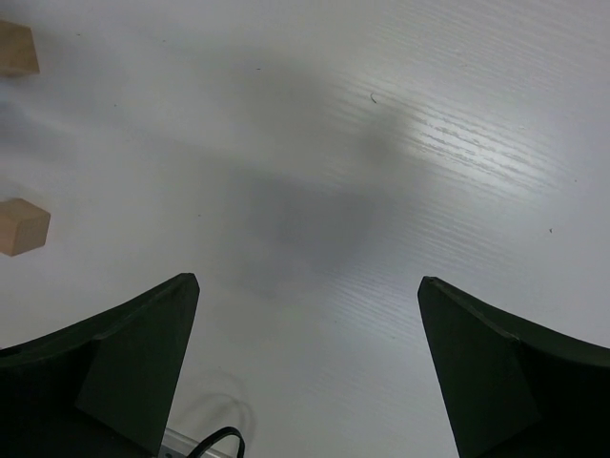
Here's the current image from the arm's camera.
1. Check whether the small tan block at column 24, row 221 sits less than 20 inches away from the jaw tips. (Y/N)
Y
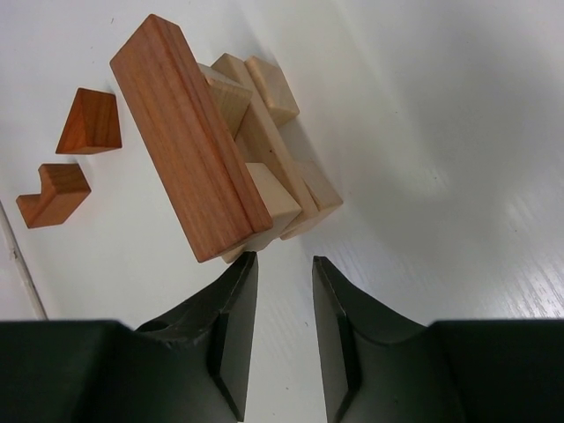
2. Check whether the smooth reddish-brown bar at column 220, row 209 sits less than 1 inch away from the jaw tips. (Y/N)
N
